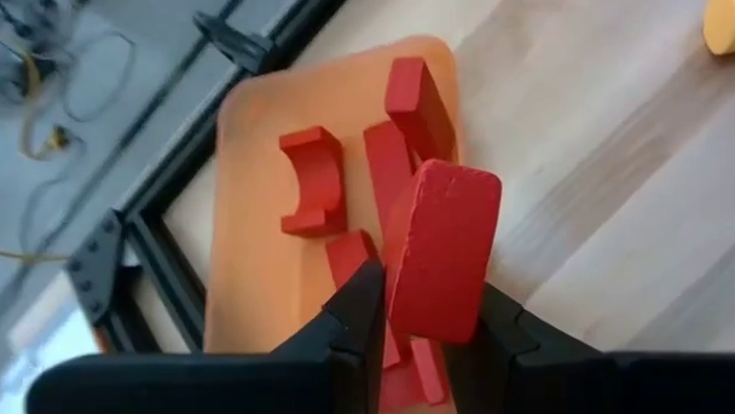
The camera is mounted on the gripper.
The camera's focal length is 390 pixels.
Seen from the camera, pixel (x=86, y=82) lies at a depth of 77.2 inches.
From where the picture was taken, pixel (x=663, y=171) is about 7.4 inches away.
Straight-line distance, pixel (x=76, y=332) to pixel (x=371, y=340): 12.2 inches.
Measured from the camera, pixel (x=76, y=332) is 11.1 inches away.
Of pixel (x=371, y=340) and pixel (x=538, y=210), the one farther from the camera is pixel (x=538, y=210).
